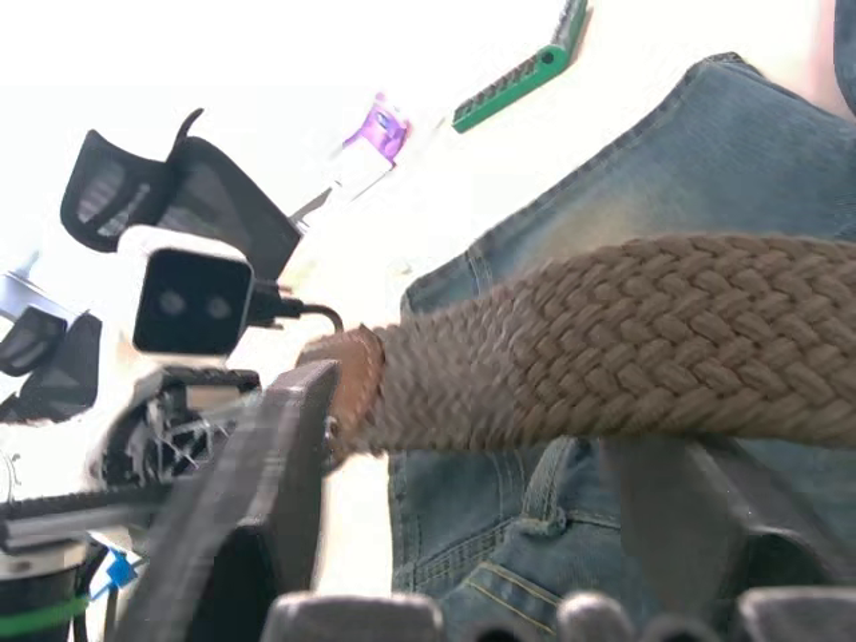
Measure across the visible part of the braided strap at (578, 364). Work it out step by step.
Actual size: about 3.0 cm
Edge pixels: (575, 256), (580, 435)
Apparent size = sqrt((580 - 575)^2 + (435 - 256)^2) = 179 px
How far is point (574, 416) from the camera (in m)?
0.079
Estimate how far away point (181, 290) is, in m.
0.196
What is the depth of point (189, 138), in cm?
93.5
